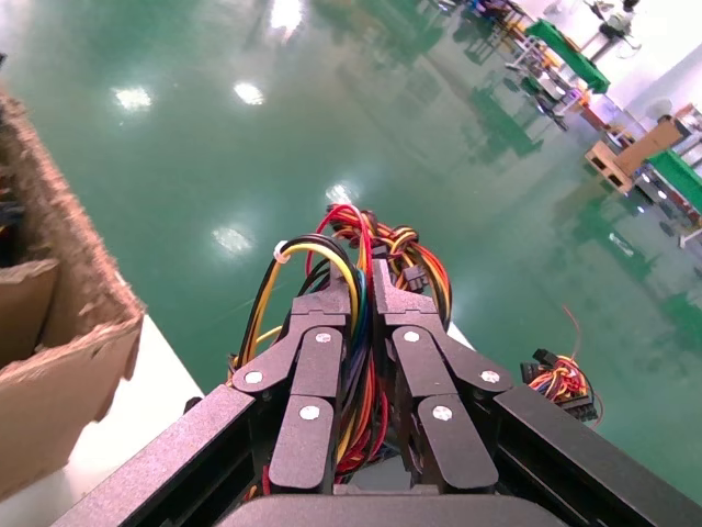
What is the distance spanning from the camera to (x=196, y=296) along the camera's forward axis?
4.523ft

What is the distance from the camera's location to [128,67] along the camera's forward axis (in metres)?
1.764

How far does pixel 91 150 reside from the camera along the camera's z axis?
4.804 feet

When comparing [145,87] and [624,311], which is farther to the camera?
[624,311]

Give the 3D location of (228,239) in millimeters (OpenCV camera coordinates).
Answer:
(-404, -78, 1561)

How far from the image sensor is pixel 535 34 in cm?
454.3

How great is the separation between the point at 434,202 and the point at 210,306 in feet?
4.639

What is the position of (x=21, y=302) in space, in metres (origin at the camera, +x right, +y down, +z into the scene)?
(-0.235, 0.028, 0.328)

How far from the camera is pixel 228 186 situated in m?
1.693

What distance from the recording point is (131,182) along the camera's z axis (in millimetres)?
1479

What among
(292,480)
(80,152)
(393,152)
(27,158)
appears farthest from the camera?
(393,152)

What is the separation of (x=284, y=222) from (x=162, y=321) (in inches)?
24.32

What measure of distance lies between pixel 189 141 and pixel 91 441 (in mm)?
1402

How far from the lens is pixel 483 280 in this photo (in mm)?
2303

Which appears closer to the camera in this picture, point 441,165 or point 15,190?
point 15,190

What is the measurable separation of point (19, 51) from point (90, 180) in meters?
0.569

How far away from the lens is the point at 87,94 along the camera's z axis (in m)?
1.578

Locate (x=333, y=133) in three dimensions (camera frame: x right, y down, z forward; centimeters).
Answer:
(-8.3, -61.0, 225.1)

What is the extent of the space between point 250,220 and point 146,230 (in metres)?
0.366

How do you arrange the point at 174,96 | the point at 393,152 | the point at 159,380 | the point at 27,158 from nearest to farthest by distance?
the point at 27,158 < the point at 159,380 < the point at 174,96 < the point at 393,152

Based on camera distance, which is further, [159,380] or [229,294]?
[229,294]

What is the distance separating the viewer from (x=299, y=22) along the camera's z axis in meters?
2.707

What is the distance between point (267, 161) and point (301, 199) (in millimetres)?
204
